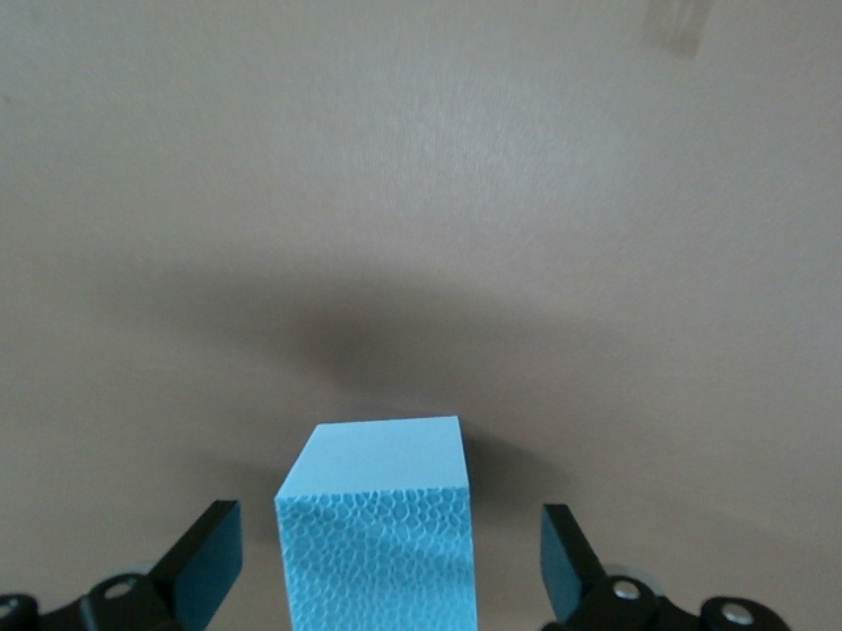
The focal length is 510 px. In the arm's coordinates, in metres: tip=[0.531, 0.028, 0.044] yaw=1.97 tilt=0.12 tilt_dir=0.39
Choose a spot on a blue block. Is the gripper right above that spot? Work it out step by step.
Blue block: at (372, 502)
Spot straight below the gripper: (393, 513)
Gap right in the image: about -0.004 m
Gap up in the image: about 0.016 m
Image right, in the arm's axes = (cos(yaw), sin(yaw)) = (cos(1.97), sin(1.97)) = (-0.389, 0.921)
Image up, in the arm's axes = (-sin(yaw), cos(yaw)) = (-0.921, -0.389)
Move = gap right * image right + gap up * image up = -0.004 * (-0.389, 0.921) + 0.016 * (-0.921, -0.389) = (-0.013, -0.010) m
New position = tip + move = (0.531, 0.028) + (-0.013, -0.010) = (0.518, 0.018) m
Distance to move = sqrt((-0.013)^2 + (-0.010)^2) = 0.016 m
Lined up (within 0.02 m)? 0.016 < 0.02, so yes
